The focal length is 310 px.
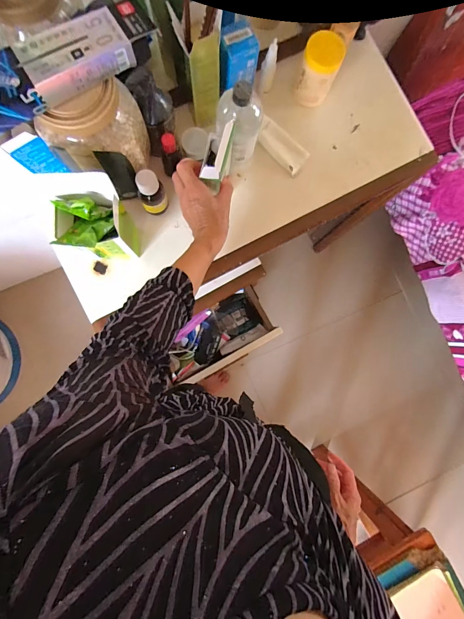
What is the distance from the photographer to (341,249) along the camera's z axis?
1314 mm

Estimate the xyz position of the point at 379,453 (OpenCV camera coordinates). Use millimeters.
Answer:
(643, 626, 1347)

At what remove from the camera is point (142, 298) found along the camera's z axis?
0.400 meters

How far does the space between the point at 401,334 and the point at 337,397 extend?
403 millimetres

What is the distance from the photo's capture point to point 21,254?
1.316m

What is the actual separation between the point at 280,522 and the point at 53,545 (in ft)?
0.462

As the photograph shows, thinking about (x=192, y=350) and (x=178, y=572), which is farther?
(x=192, y=350)

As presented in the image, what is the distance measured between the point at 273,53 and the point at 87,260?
1.633 feet

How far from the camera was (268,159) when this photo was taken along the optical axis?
621mm

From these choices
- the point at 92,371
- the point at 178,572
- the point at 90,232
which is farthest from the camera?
the point at 90,232

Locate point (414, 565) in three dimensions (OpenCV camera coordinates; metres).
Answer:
(0.388, 0.542, 0.656)

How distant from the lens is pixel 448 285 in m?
1.014

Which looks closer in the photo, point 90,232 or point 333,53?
point 90,232

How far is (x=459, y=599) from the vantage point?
0.643m

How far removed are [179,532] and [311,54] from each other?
706 millimetres

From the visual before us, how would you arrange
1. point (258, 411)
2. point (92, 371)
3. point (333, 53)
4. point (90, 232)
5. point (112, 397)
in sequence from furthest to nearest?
point (258, 411), point (333, 53), point (90, 232), point (92, 371), point (112, 397)

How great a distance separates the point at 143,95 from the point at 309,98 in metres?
0.323

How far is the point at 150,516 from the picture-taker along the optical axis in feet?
0.522

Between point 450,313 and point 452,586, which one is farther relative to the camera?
point 450,313

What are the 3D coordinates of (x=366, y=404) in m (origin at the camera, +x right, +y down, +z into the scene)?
(0.593, 0.419, 1.365)

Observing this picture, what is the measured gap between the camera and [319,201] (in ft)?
2.027

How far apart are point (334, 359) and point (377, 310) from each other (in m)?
0.288

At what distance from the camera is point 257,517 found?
0.650ft
